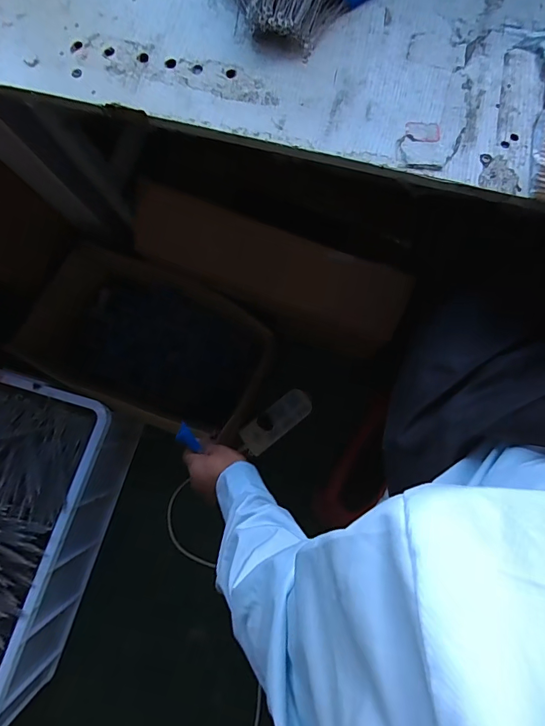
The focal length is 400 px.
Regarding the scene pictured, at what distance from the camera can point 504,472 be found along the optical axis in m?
0.275

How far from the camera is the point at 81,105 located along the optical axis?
1.387 feet

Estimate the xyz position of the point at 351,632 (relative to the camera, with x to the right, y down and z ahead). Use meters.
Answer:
(0.035, 0.115, 0.186)

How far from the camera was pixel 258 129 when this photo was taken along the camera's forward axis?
40.1 centimetres

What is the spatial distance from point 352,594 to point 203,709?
3.629 feet

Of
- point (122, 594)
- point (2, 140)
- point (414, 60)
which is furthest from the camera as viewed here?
point (122, 594)

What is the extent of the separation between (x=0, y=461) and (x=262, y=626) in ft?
2.096

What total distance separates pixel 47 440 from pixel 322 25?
2.632 ft

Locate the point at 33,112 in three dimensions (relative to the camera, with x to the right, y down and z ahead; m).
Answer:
(-0.286, -0.305, 0.479)

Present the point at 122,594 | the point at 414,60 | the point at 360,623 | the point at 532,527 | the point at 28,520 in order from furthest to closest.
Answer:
the point at 122,594 → the point at 28,520 → the point at 414,60 → the point at 360,623 → the point at 532,527

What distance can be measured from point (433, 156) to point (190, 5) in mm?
329

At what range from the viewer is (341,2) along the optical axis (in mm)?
407

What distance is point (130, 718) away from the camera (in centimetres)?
102.5

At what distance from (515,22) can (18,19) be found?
57.0 centimetres

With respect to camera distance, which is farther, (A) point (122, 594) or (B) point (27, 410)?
(A) point (122, 594)

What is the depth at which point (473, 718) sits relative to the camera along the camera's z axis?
0.119 m

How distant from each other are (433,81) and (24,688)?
3.863 ft

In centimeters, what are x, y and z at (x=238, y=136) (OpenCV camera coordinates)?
(-3.5, -24.1, 40.5)

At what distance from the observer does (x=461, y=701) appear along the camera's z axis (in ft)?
0.403

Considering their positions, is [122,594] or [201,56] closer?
[201,56]

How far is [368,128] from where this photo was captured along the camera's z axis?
0.394 m

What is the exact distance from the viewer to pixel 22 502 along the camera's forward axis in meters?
0.764

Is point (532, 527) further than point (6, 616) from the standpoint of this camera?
No
